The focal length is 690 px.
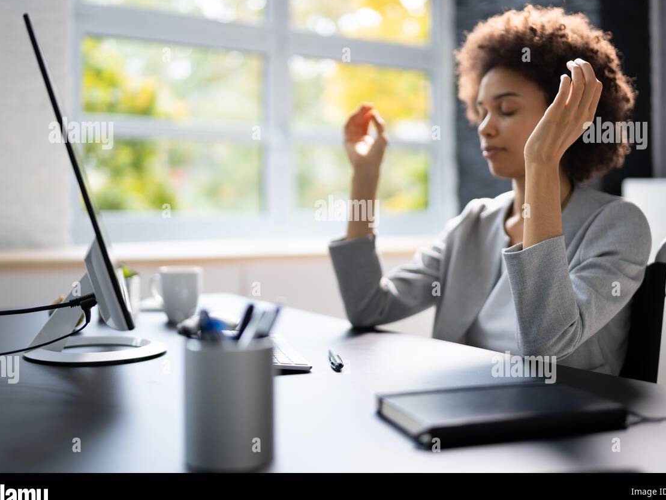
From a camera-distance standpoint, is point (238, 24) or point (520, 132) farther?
point (238, 24)

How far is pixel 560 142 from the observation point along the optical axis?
3.76ft

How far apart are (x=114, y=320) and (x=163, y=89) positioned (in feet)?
8.64

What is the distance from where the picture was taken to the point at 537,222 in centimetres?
112

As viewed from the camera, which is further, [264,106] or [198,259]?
[264,106]

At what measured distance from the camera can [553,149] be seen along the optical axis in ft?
3.76

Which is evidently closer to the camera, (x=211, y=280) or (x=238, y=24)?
(x=211, y=280)

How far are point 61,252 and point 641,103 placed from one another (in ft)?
9.87

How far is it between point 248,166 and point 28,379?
2811mm

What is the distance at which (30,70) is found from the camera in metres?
3.00

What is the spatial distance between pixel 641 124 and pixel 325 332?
2956 millimetres

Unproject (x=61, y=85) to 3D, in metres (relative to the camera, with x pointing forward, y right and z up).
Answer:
(3.07, -1.20, 0.73)

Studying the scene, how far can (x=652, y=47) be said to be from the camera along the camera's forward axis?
3743 mm

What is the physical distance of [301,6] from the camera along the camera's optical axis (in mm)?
3799

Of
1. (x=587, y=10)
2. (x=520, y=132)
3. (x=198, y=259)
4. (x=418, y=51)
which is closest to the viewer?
(x=520, y=132)

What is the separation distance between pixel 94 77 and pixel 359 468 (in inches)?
122

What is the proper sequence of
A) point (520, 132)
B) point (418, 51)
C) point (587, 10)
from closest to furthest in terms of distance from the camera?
1. point (520, 132)
2. point (587, 10)
3. point (418, 51)

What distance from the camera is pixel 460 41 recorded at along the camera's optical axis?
13.7 feet

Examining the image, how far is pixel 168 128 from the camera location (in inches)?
136

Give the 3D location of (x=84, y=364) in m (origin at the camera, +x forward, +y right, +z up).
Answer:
(1.11, -0.39, -0.18)

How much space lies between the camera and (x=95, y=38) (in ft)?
10.9

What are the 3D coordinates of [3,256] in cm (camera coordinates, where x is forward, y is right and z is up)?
(267, -126, -2)
